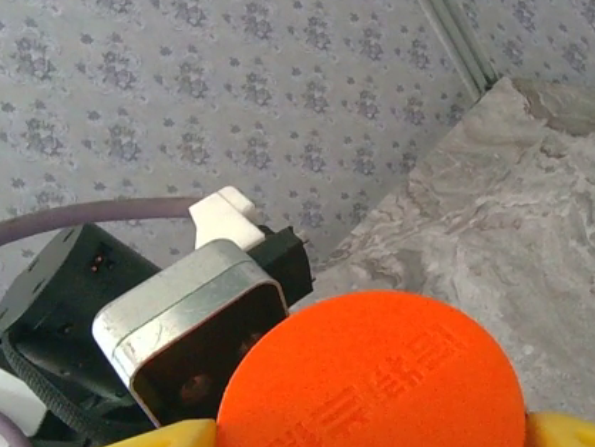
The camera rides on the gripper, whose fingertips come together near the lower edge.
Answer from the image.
(1) For the fingers to point straight at the orange cap at [372, 417], how much horizontal and vertical travel is needed?
Solution: Left 0.0 inches, up 0.3 inches
